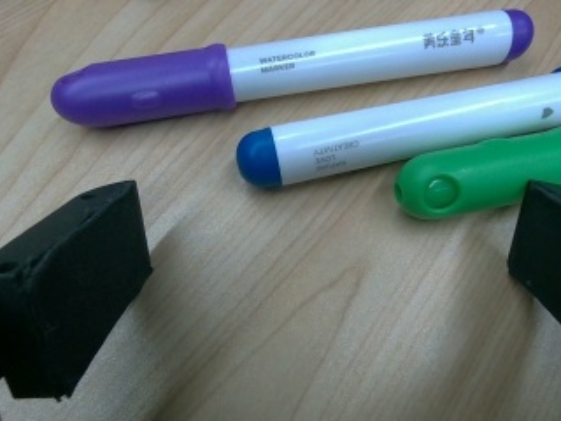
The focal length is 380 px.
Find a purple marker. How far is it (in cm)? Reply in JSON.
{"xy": [195, 81], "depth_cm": 10.0}
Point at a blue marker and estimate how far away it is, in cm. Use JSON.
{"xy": [293, 153], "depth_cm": 9.2}
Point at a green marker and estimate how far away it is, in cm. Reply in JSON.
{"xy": [467, 179], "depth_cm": 8.8}
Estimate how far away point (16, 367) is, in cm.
5.3
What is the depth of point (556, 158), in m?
0.09
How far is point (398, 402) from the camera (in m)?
0.09
